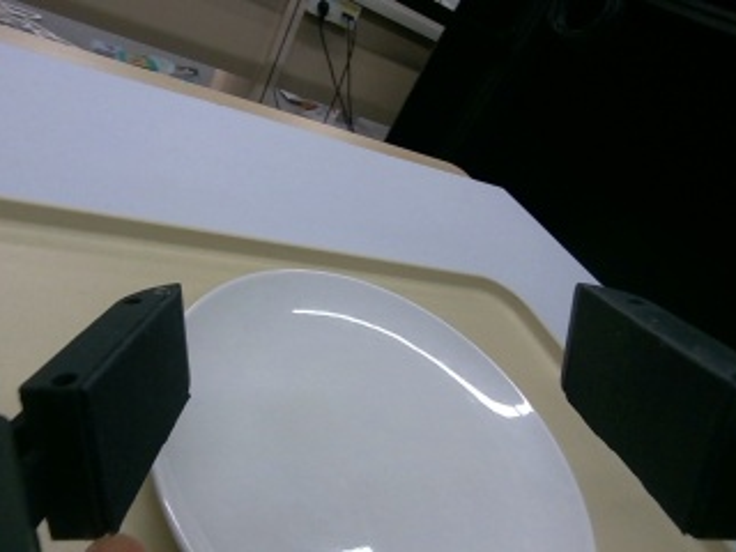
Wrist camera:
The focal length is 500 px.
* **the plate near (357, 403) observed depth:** 25.5 centimeters
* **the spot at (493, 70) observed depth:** 136.2 centimeters
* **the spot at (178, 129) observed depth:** 38.6 centimeters
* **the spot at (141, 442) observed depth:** 7.5 centimeters
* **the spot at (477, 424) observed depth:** 28.7 centimeters
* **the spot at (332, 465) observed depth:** 21.7 centimeters
